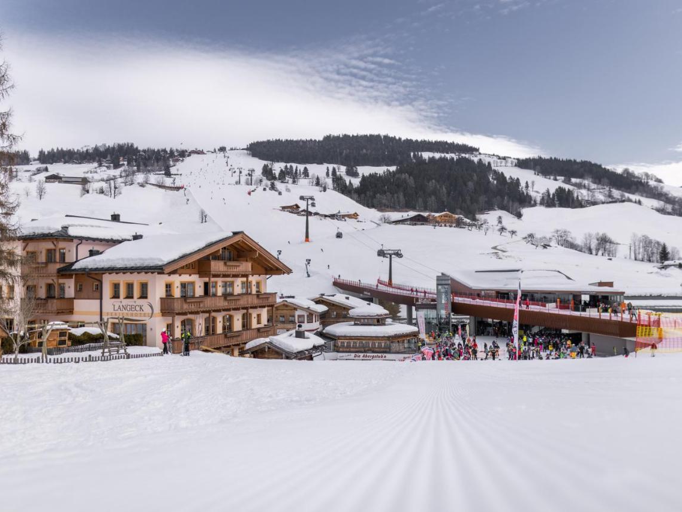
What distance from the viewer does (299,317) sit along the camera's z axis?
1805 inches

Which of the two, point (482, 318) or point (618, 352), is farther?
point (482, 318)

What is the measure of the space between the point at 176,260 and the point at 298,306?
20.9 m

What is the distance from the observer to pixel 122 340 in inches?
834

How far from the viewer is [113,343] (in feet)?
75.5

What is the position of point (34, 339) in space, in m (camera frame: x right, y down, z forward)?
(-15.02, 4.08, 22.33)

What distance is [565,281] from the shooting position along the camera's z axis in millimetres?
47103

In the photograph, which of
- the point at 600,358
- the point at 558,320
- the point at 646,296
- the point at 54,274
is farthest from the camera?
the point at 646,296

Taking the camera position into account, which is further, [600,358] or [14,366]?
[600,358]

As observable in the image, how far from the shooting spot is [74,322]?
2773 centimetres

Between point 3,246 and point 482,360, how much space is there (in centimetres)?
2357

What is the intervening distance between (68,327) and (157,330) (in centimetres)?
464

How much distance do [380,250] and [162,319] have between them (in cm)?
4834

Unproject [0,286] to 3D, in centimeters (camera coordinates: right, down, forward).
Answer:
(-1218, 107, 1630)

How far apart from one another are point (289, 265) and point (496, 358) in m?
51.8

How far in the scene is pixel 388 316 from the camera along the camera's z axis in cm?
4175

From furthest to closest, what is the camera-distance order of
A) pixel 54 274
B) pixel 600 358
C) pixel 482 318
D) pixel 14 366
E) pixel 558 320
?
pixel 482 318 → pixel 558 320 → pixel 54 274 → pixel 600 358 → pixel 14 366

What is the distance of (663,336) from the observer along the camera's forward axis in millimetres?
26036

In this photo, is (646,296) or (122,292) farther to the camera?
(646,296)

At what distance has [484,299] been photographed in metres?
44.9

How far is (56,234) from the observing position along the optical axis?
2948 cm

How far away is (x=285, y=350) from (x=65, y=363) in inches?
508

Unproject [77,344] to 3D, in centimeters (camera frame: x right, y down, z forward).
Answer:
(-1362, 454, 2355)
